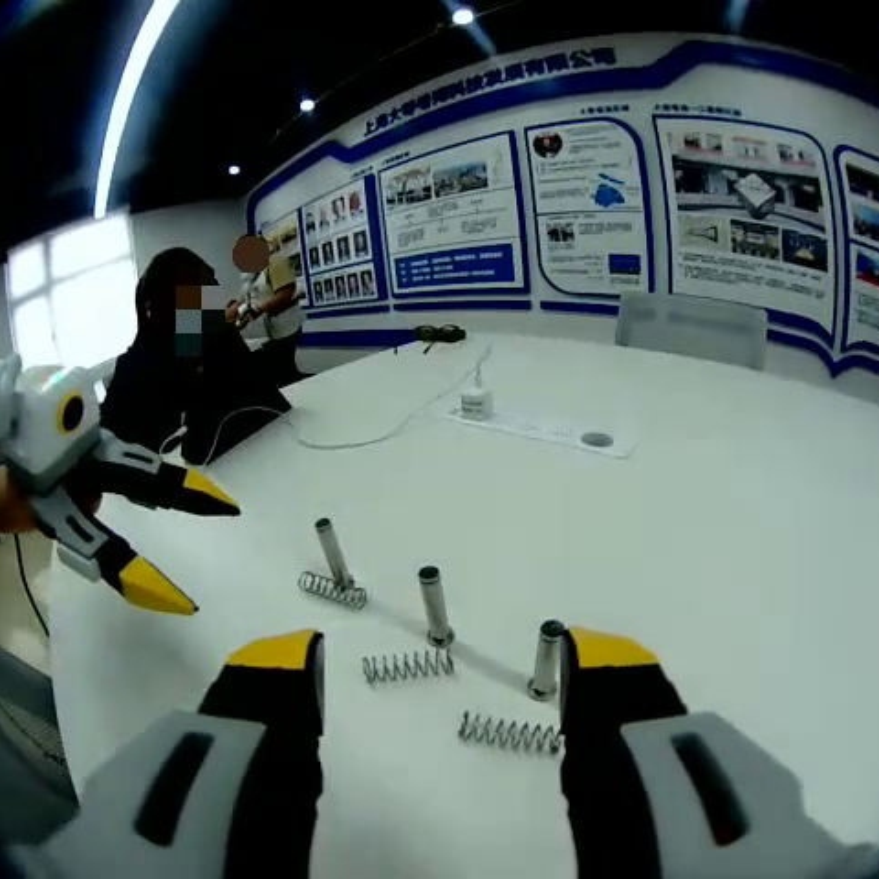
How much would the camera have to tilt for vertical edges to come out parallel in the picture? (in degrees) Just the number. 24
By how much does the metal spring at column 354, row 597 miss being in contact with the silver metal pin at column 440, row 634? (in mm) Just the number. 57
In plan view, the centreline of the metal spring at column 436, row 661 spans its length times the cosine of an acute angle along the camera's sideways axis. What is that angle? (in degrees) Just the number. 6
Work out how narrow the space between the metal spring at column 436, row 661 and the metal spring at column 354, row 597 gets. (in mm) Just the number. 47
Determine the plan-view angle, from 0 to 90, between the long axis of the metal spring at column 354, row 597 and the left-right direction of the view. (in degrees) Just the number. 24
